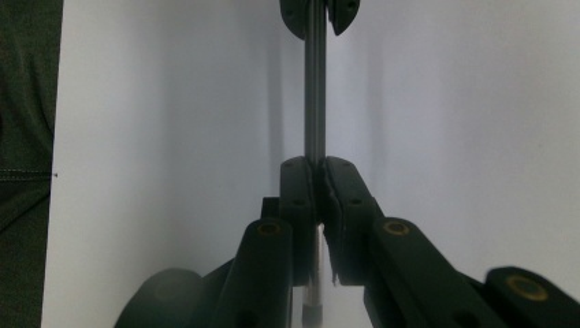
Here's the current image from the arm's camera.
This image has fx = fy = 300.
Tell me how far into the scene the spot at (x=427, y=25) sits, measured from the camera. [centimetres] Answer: 16.5 cm
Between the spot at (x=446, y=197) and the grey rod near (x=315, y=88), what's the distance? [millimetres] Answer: 113 mm
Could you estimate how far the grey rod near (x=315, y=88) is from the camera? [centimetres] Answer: 9.0 cm
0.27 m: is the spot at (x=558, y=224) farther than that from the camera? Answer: no
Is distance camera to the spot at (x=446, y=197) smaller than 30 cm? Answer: yes
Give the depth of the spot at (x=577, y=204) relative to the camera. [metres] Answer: 0.162 m
